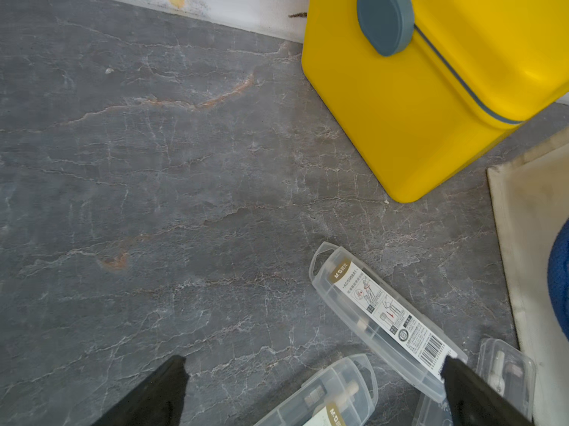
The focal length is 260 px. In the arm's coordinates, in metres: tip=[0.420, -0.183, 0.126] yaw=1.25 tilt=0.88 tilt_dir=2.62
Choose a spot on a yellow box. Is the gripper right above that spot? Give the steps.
Yellow box: at (423, 106)
Going straight down, the gripper lands at: (279, 351)
Gap right in the image ≈ 0.081 m
Gap up in the image ≈ 0.149 m
Image right, in the arm's axes = (cos(yaw), sin(yaw)) = (cos(1.25), sin(1.25)) = (0.315, 0.949)
Image up, in the arm's axes = (-sin(yaw), cos(yaw)) = (-0.949, 0.315)
Move = gap right × image right + gap up × image up = 0.081 × (0.315, 0.949) + 0.149 × (-0.949, 0.315) = (-0.116, 0.124) m
Goal = tip + move = (0.420, -0.183) + (-0.116, 0.124) = (0.304, -0.059) m
Length of the move = √((-0.116)² + 0.124²) = 0.170 m
Lined up (within 0.02 m)? 0.170 ≥ 0.02, so no
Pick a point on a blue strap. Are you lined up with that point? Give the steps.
Blue strap: at (560, 273)
Going straight down, the gripper lands at: (279, 351)
Gap right in the image ≈ 0.188 m
Gap up in the image ≈ 0.049 m
Image right, in the arm's axes = (cos(yaw), sin(yaw)) = (cos(1.25), sin(1.25)) = (0.315, 0.949)
Image up, in the arm's axes = (-sin(yaw), cos(yaw)) = (-0.949, 0.315)
Move = gap right × image right + gap up × image up = 0.188 × (0.315, 0.949) + 0.049 × (-0.949, 0.315) = (0.013, 0.194) m
Goal = tip + move = (0.420, -0.183) + (0.013, 0.194) = (0.433, 0.011) m
Length of the move = √(0.013² + 0.194²) = 0.194 m
Lined up (within 0.02 m)? 0.194 ≥ 0.02, so no
